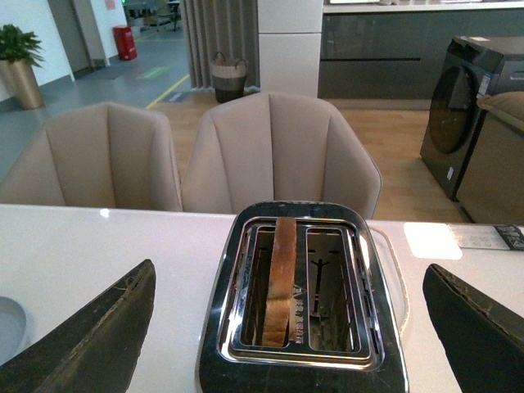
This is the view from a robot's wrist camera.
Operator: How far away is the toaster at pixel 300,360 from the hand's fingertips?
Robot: 15.3 cm
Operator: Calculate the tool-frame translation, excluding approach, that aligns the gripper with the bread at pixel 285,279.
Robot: Right 1.0 cm, then down 10.8 cm
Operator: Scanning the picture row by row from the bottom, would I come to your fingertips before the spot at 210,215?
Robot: Yes
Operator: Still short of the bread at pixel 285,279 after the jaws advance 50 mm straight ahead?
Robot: Yes
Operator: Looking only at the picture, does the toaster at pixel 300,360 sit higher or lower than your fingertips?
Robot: Lower
